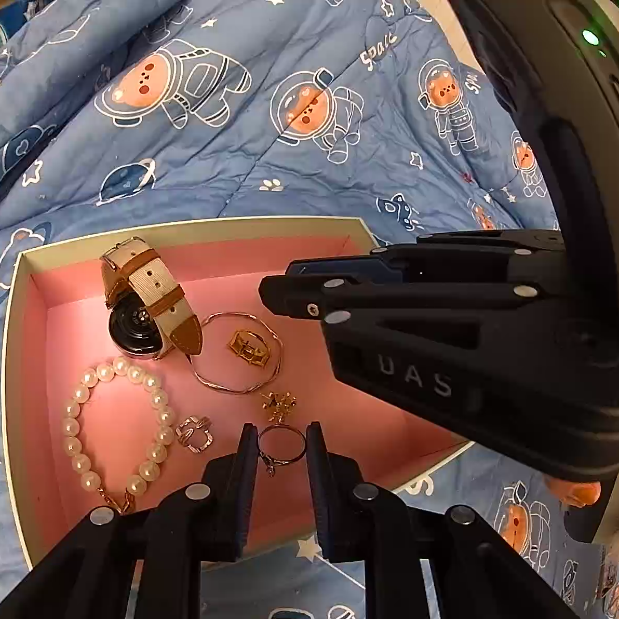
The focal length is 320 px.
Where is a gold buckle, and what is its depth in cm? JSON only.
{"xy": [254, 354], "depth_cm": 17.0}
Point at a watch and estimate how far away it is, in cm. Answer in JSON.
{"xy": [133, 266], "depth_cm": 11.2}
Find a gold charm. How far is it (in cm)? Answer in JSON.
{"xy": [283, 404], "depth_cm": 16.7}
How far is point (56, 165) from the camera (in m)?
0.153
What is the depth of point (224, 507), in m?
0.076
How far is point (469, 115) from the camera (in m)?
0.270
